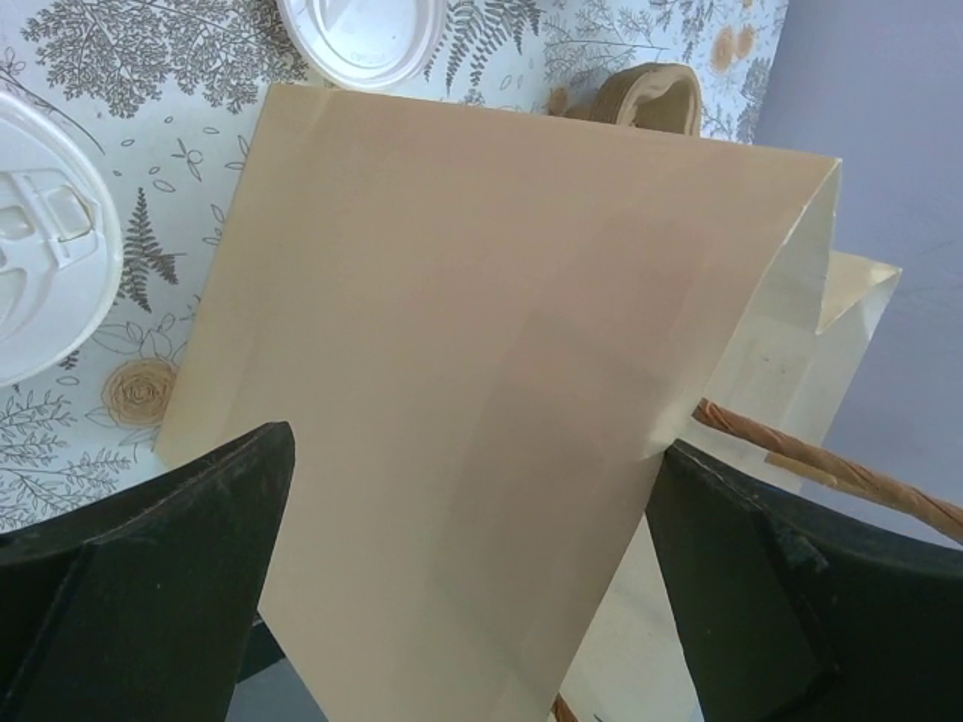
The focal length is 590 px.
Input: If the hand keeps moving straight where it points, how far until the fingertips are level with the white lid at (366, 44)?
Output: Looks like 24.8 centimeters.
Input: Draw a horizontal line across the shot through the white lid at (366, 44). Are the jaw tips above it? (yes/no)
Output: No.
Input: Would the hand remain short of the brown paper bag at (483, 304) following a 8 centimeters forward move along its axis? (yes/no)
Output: no
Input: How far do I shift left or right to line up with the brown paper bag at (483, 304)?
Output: Best guess: 0.5 centimeters right.
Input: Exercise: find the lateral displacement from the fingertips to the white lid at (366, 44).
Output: About 5.5 centimeters left.
